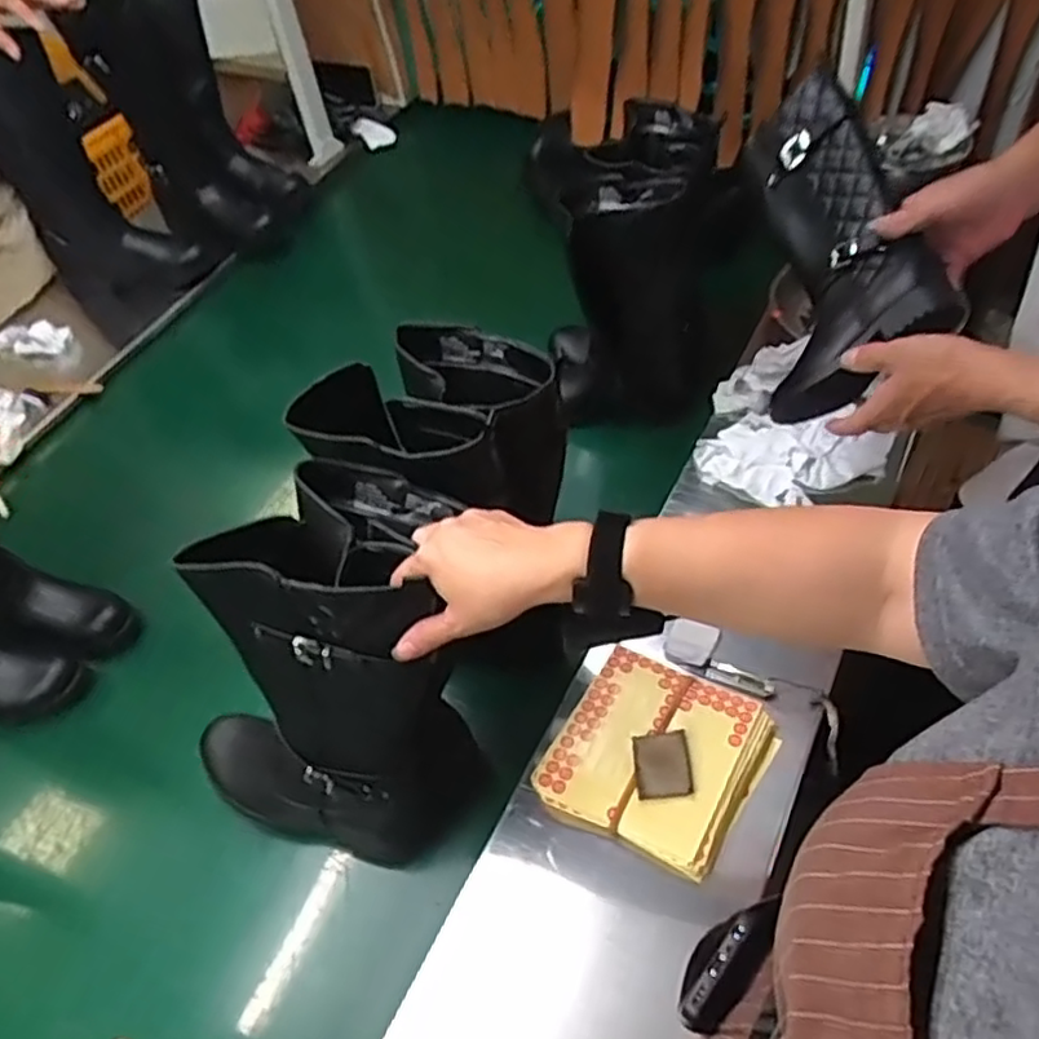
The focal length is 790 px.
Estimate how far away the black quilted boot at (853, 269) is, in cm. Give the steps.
Edge pixels: (811, 74), (957, 332)
Physical span ~ 30.8 cm
Span in the image = sqrt((957 - 811)**2 + (332 - 74)**2) = 296 px
Distance from the camera = focal length * physical span / span in the image = 790 * 30.8 / 296 = 82.2 cm
